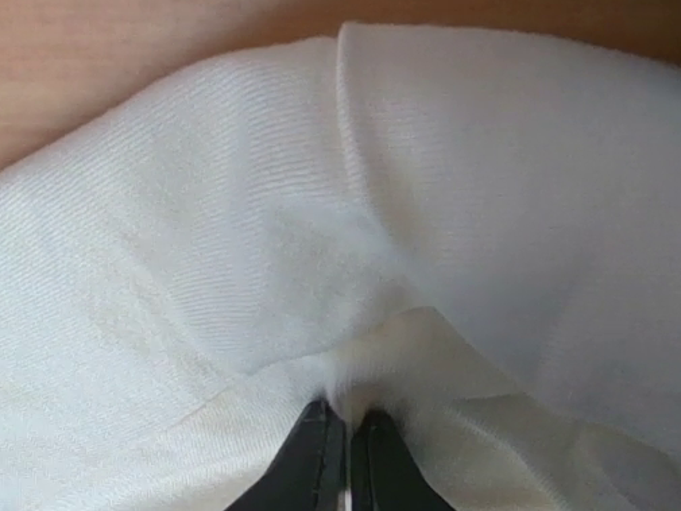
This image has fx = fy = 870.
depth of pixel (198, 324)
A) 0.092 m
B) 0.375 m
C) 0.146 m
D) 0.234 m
C)

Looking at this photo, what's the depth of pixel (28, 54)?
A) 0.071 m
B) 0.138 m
B)

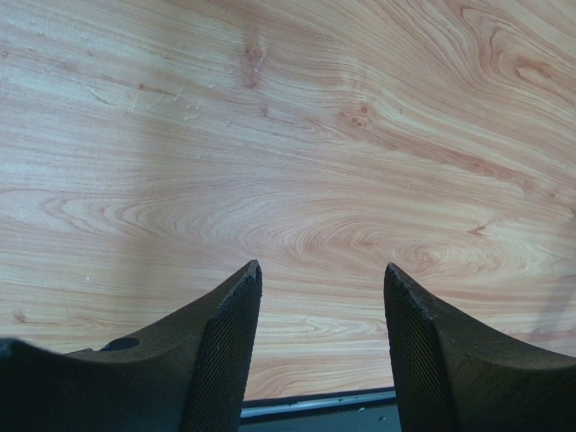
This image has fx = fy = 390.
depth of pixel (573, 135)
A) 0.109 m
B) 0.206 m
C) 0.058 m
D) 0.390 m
D)

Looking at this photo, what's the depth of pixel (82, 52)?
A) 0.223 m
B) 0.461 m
A)

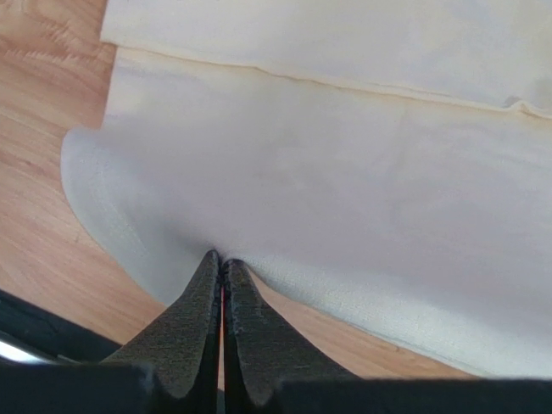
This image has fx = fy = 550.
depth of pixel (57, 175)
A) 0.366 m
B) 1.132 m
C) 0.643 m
A)

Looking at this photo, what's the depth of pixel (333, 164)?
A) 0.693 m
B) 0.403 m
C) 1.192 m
B)

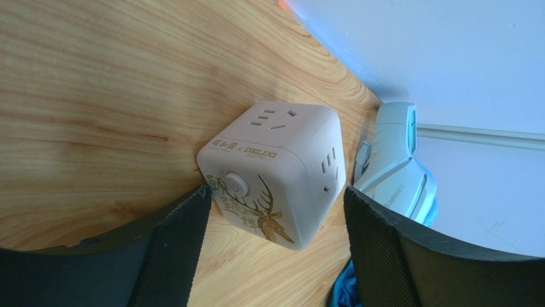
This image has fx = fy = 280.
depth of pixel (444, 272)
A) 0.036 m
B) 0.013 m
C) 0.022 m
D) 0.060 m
D)

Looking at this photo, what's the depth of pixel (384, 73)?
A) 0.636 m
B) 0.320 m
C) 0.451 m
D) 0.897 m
B)

